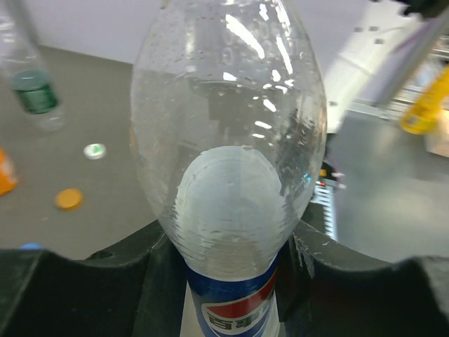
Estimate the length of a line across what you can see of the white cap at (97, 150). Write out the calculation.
Real size ≈ 3.9 cm
Opposite edges: (84, 152), (105, 150)
Apparent size = √((105 − 84)² + (152 − 150)²) = 21 px
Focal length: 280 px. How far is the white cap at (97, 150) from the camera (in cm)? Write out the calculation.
Depth = focal length × real size ÷ apparent size = 280 × 3.9 ÷ 21 = 52.0 cm
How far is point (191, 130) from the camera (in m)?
0.080
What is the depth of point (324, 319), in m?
0.064
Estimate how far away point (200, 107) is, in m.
0.079
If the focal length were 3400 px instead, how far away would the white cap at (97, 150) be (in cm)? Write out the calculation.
Depth = focal length × real size ÷ apparent size = 3400 × 3.9 ÷ 21 = 631.4 cm
